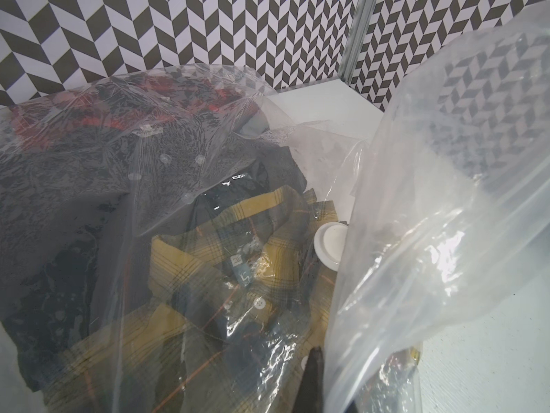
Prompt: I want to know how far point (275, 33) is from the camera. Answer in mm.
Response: 458mm

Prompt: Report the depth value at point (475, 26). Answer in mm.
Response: 409mm

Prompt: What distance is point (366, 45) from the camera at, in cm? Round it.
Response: 58cm

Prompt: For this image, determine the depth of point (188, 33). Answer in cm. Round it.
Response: 38cm

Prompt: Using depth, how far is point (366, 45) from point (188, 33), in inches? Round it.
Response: 17in

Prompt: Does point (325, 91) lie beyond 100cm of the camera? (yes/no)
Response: No

